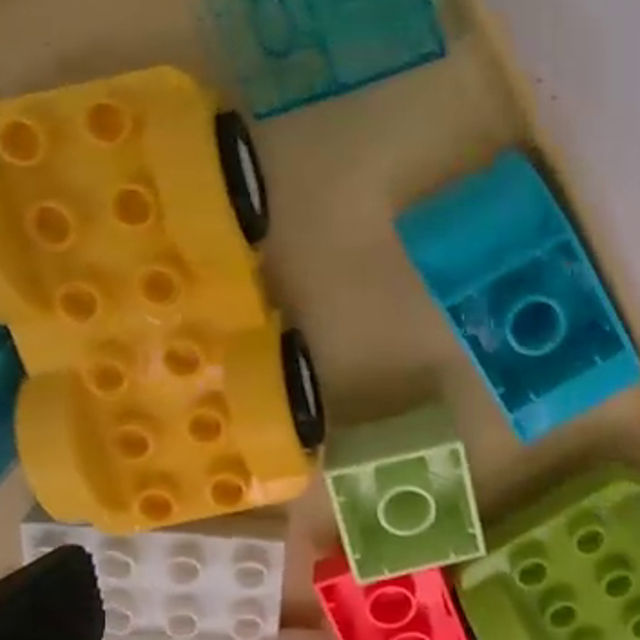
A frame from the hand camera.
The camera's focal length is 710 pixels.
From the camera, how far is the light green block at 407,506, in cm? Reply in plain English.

The light green block at 407,506 sits 16.9 cm from the camera.

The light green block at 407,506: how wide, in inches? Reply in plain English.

In reality, the light green block at 407,506 is 1.3 in wide.

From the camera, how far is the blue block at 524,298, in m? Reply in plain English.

Looking through the camera, the blue block at 524,298 is about 0.153 m away.

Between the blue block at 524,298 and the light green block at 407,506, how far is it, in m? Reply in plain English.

A straight line from the light green block at 407,506 to the blue block at 524,298 would be 0.057 m long.

